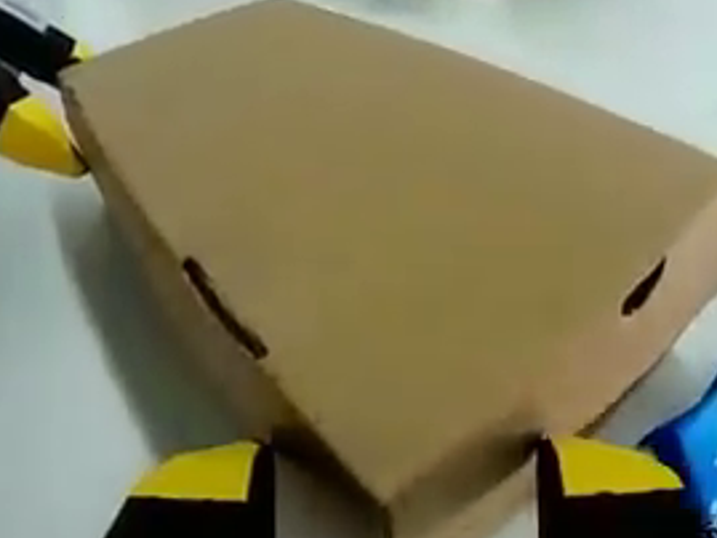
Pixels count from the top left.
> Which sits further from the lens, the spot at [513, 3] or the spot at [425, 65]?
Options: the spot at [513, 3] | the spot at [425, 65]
the spot at [513, 3]
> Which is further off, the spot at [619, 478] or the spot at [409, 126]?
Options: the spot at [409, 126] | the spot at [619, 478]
the spot at [409, 126]
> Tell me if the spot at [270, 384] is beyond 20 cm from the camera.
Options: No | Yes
No
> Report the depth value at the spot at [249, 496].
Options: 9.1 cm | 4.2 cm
9.1 cm
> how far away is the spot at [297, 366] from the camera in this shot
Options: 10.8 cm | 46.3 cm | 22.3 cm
10.8 cm
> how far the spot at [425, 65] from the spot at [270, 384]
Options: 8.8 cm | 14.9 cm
14.9 cm
